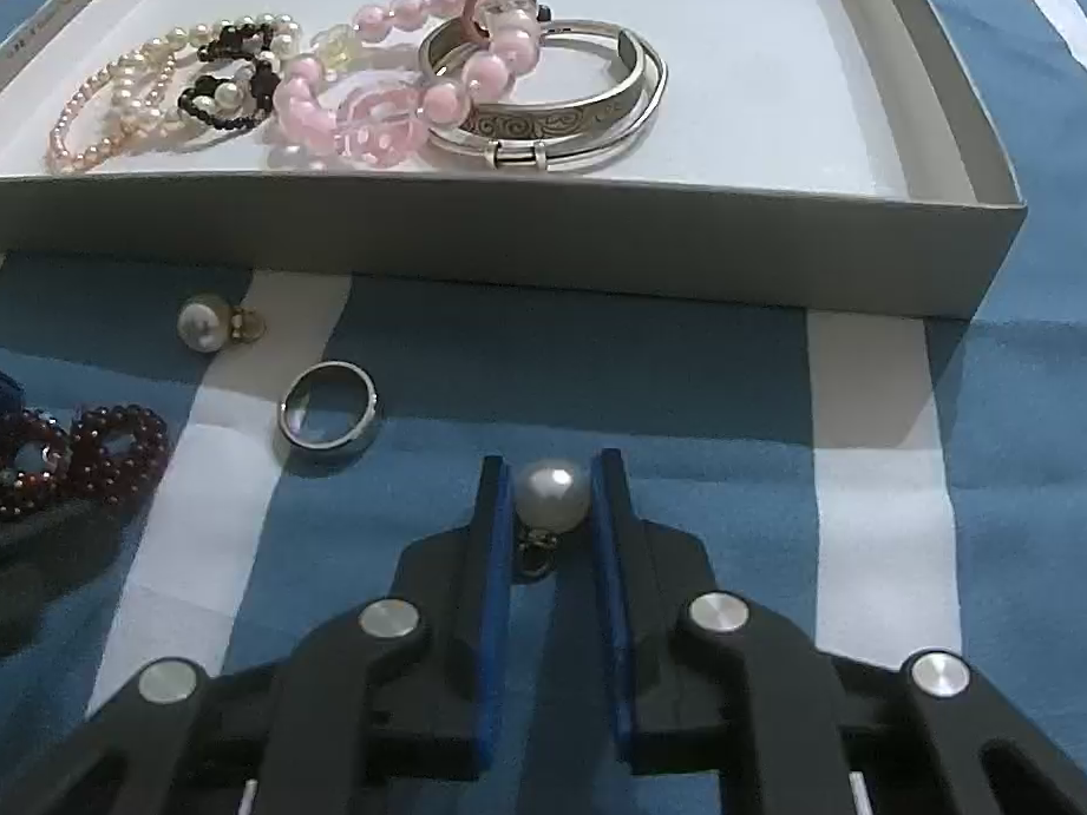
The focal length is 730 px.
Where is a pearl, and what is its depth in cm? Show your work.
Location: (551, 488)
Opposite edges: (552, 459), (552, 536)
Apparent size = 536 - 459 = 77 px
Actual size: about 1.3 cm
Depth = focal length * actual size / apparent size = 730 * 1.3 / 77 = 12.3 cm
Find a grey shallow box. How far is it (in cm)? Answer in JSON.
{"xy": [820, 158], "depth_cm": 18.1}
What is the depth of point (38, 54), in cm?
23.1
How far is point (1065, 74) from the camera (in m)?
0.209
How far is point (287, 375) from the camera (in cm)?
14.9
